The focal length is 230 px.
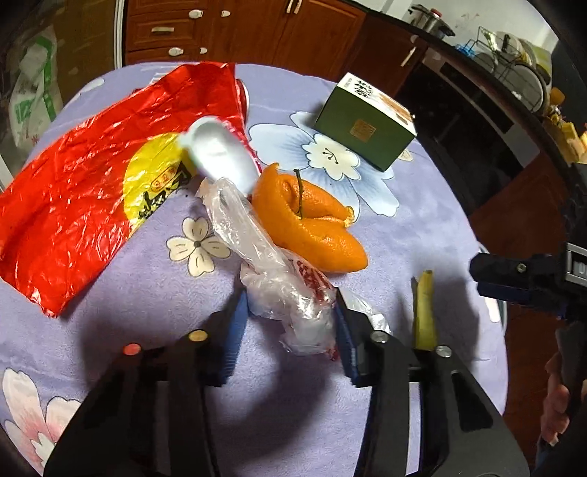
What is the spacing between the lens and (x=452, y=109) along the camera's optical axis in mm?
527

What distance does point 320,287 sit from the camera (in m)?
0.11

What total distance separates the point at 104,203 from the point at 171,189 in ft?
0.17

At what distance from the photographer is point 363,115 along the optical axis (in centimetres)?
19.2

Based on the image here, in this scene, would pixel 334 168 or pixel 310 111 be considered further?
pixel 310 111

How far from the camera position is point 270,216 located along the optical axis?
0.411ft

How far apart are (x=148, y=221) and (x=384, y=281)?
17.9 centimetres

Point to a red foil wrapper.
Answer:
(73, 206)

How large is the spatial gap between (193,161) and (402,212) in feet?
0.66

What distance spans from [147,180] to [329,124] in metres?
0.18

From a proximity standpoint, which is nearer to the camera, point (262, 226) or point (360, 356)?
point (360, 356)

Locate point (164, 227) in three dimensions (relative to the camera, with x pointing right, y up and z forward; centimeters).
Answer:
(-8.0, 0.7, 13.2)

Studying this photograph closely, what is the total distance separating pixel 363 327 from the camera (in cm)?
8.3

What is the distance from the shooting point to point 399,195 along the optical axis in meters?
0.23

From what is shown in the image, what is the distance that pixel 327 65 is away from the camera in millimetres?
1029

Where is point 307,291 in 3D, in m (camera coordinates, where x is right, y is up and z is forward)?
(0.010, -0.026, 0.107)

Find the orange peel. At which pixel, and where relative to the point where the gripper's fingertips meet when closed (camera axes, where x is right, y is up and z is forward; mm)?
(312, 224), offset (16, 43, 3)

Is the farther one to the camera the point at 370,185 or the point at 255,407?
the point at 370,185

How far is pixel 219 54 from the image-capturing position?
846 mm

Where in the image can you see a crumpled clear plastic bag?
(279, 294)
